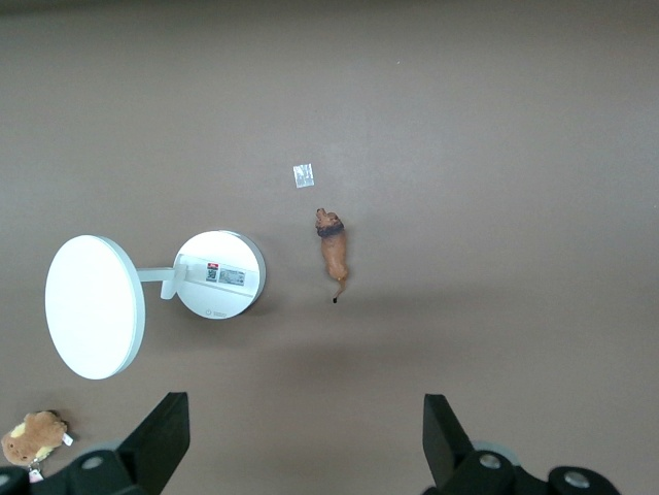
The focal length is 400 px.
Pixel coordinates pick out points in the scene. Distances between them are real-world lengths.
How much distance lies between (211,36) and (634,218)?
618mm

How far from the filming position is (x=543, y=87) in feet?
1.705

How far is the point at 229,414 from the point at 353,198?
1.177 feet

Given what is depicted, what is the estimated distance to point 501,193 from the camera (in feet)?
1.751

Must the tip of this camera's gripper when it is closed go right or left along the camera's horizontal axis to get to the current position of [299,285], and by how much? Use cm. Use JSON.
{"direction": "left", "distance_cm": 3.7}

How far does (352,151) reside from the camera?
540mm

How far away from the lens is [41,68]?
552 mm

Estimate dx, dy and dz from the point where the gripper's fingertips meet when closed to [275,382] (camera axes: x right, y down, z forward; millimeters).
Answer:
(-72, 124, 407)

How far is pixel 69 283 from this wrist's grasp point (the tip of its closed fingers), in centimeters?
27.7

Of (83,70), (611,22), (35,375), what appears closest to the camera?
(611,22)

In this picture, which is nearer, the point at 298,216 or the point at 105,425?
the point at 298,216

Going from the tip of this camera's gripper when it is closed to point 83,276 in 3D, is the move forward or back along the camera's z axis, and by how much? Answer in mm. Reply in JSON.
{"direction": "forward", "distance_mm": 166}

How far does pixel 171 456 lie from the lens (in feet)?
0.442

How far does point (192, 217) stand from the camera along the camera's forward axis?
558 mm

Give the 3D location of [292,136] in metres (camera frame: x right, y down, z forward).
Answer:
(-0.054, -0.157, 0.542)

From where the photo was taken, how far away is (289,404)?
0.573 m

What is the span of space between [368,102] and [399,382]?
38.7cm

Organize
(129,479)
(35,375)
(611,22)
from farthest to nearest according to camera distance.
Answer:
(35,375)
(611,22)
(129,479)

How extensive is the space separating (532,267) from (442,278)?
0.403 ft

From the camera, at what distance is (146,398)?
1.915ft

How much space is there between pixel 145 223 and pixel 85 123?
0.162 m

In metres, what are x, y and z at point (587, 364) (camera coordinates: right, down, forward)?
(0.352, 0.155, 0.546)

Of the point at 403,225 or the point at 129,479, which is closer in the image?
the point at 129,479

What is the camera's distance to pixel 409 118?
532 millimetres

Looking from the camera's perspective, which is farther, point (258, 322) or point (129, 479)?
point (258, 322)

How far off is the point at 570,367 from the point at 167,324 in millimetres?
571

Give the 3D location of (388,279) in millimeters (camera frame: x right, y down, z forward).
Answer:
(77, 39, 552)
